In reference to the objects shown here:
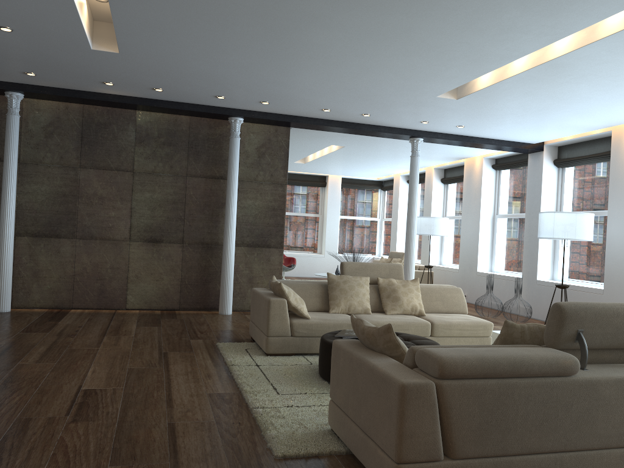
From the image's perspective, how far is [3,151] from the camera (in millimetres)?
7357

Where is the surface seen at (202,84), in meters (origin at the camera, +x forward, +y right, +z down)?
(6.59, -1.33, -1.82)

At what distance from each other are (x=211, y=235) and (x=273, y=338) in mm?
3225

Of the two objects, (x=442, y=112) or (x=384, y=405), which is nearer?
(x=384, y=405)

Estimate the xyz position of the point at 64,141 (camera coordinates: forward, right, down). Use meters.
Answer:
(7.57, -3.46, -1.30)

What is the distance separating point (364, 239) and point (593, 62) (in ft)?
37.9

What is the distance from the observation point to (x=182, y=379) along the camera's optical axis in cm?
439

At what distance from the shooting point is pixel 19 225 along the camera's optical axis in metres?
7.43

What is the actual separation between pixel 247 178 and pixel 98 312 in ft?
9.47

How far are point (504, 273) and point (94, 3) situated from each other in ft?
28.2

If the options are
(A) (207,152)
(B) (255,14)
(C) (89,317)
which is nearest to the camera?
(B) (255,14)

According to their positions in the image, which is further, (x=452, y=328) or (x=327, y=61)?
(x=452, y=328)

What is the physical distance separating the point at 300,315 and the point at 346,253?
9.41m

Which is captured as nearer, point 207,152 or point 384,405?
point 384,405

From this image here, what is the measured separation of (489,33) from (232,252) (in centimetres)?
475

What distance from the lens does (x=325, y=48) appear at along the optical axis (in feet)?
16.7

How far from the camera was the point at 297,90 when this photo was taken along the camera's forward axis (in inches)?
261

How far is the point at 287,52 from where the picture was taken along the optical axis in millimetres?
5268

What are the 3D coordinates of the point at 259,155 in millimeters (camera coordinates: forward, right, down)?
(8344, -804, -1209)

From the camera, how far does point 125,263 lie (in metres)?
7.82

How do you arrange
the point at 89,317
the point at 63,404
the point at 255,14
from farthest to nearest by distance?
the point at 89,317
the point at 255,14
the point at 63,404

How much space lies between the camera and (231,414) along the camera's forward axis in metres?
3.64

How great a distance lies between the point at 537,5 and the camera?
394 centimetres
